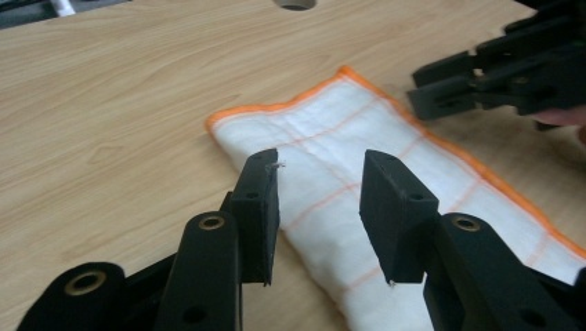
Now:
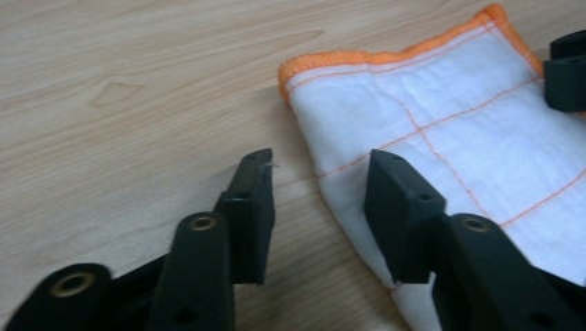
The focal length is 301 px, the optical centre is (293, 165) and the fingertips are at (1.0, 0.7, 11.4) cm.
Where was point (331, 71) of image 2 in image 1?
[238, 119]
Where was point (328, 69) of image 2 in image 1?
[234, 116]
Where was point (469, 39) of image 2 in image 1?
[332, 87]
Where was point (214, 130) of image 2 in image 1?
[171, 166]
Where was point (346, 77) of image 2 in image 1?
[249, 122]
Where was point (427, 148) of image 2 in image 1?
[309, 157]
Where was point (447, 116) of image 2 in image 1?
[314, 135]
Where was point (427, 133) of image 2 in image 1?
[304, 147]
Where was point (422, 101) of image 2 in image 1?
[298, 127]
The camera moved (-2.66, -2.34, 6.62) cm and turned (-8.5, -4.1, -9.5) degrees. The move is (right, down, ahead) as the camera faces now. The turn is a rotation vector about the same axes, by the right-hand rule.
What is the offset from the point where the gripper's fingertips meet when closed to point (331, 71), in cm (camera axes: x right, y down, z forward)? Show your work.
Match in image 1: (238, 119)
Lens distortion: small
Without the rotation = (238, 119) rotated by (8.5, 4.1, 9.5) degrees = (271, 66)
Parallax in x = 271 - 331 = -60 px
Pixels from centre = 271 - 293 = -22 px
Depth = (focal length × move right - pixels from centre × move ahead) / parallax = (301 × (-2.66) - (-22) × 6.62) / (-60) = (-800.66 - (-145.64)) / (-60) = -655.02 / (-60) = 10.9 cm
Right of the camera = (x - centre x) × depth / focal length = (331 - 293) × 10.9 / 301 = 1.4 cm
Down from the camera = (y - centre y) × depth / focal length = (71 - 165) × 10.9 / 301 = -3.4 cm
Offset = (right, down, depth) - fingertips = (1.4, -3.4, 10.9) - (1.0, 0.7, 11.4) = (0.4, -4.1, -0.5) cm
If I closed now, would that point be between the fingertips? no
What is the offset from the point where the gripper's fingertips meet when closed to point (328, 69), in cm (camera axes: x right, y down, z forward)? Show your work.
Match in image 1: (234, 116)
Lens distortion: small
Without the rotation = (234, 116) rotated by (8.5, 4.1, 9.5) degrees = (267, 62)
Parallax in x = 267 - 328 = -61 px
Pixels from centre = 267 - 293 = -26 px
Depth = (focal length × move right - pixels from centre × move ahead) / parallax = (301 × (-2.66) - (-26) × 6.62) / (-61) = (-800.66 - (-172.12)) / (-61) = -628.54 / (-61) = 10.3 cm
Right of the camera = (x - centre x) × depth / focal length = (328 - 293) × 10.3 / 301 = 1.2 cm
Down from the camera = (y - centre y) × depth / focal length = (69 - 165) × 10.3 / 301 = -3.3 cm
Offset = (right, down, depth) - fingertips = (1.2, -3.3, 10.3) - (1.0, 0.7, 11.4) = (0.2, -4.0, -1.1) cm
If I closed now, would that point be between the fingertips? no
